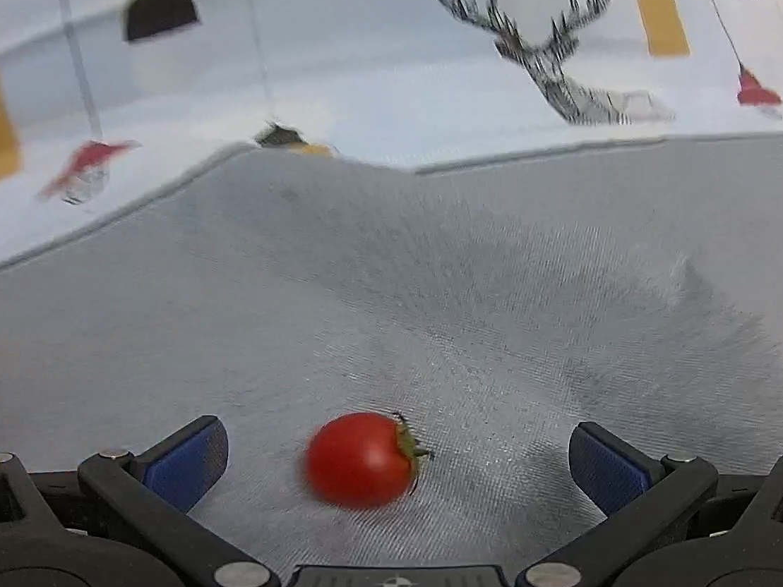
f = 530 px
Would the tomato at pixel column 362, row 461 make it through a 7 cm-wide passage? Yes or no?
yes
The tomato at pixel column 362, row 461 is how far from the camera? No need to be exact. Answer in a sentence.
Measured from the camera, the tomato at pixel column 362, row 461 is 14 cm away.
